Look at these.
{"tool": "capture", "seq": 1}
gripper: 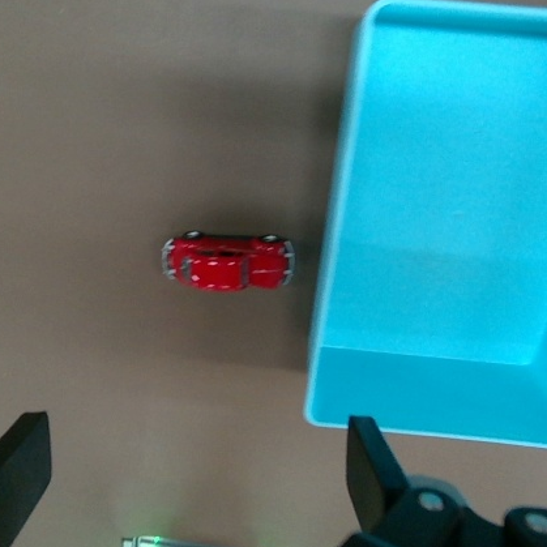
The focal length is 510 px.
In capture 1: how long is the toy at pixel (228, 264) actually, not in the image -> 11.9 cm
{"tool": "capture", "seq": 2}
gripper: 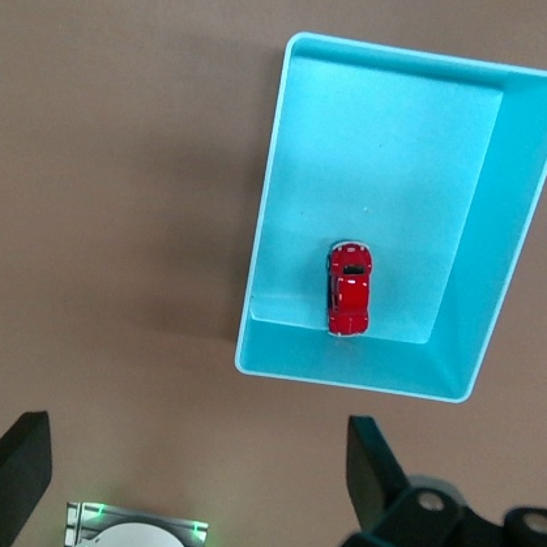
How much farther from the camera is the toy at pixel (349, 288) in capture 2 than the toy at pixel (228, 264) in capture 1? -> 11.7 cm
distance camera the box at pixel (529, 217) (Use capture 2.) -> 42.9 cm
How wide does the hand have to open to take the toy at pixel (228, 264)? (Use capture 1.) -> 4.8 cm
